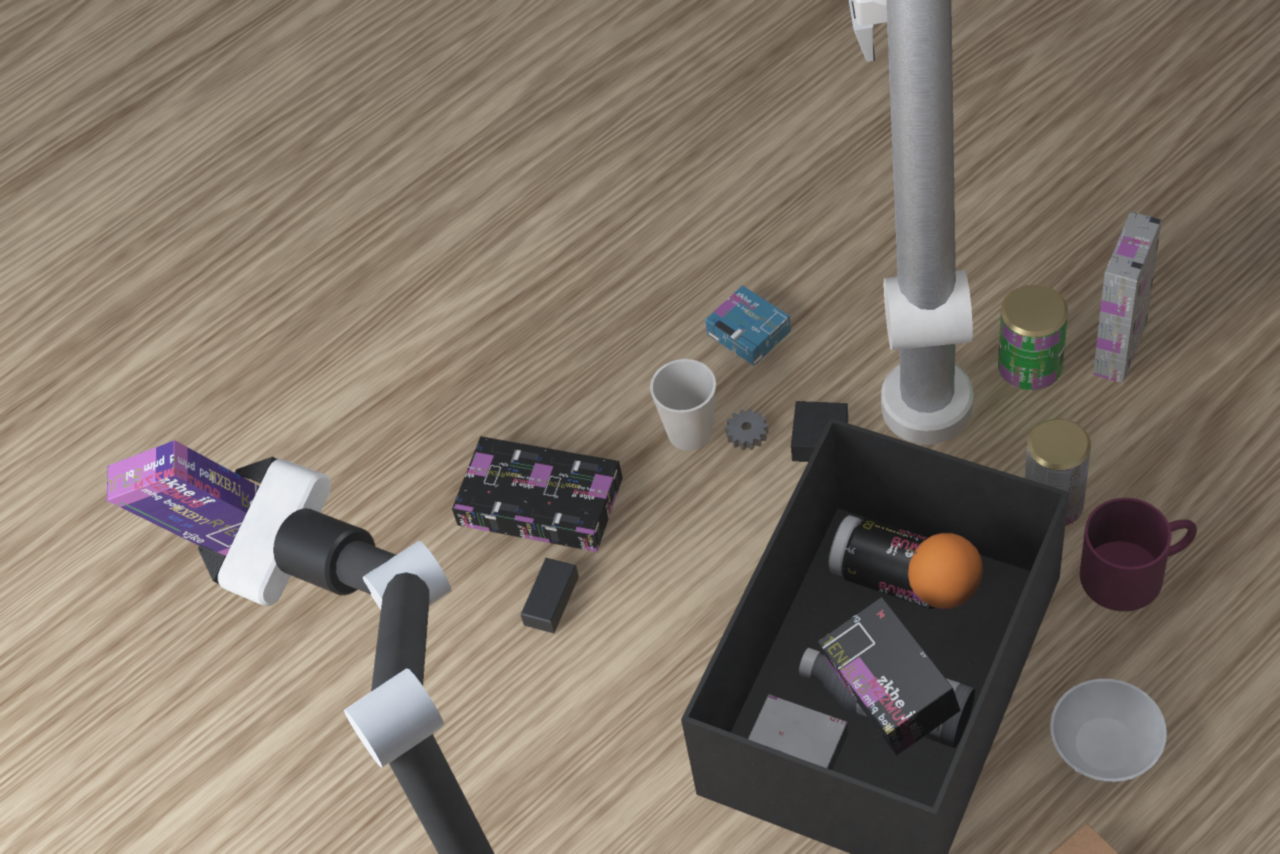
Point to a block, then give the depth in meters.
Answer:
(549, 595), 2.253 meters

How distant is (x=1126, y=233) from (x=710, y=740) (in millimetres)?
734

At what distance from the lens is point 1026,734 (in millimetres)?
2126

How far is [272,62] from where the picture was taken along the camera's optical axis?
2.820 meters

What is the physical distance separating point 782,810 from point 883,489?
14.88 inches

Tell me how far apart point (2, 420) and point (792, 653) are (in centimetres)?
101.9

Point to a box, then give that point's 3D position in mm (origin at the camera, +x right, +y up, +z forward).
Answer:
(1126, 296), at (527, 141, 2238)

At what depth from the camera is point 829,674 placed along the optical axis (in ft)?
6.994

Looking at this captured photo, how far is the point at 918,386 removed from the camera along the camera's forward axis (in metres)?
2.289

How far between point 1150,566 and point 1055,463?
5.67 inches

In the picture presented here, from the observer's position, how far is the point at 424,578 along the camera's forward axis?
181.6 centimetres

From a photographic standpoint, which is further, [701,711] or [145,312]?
[145,312]

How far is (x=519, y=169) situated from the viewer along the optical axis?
2656mm

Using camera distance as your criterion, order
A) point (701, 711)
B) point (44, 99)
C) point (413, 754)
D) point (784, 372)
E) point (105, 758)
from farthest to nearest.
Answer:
point (44, 99) > point (784, 372) > point (105, 758) > point (701, 711) > point (413, 754)

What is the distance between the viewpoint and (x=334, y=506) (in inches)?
93.92

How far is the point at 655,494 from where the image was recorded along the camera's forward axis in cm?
234.6

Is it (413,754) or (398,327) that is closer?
(413,754)

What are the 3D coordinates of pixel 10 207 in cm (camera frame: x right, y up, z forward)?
(-82.8, 28.9, 271.8)

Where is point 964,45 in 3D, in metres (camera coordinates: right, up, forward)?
(0.423, 0.498, 2.695)
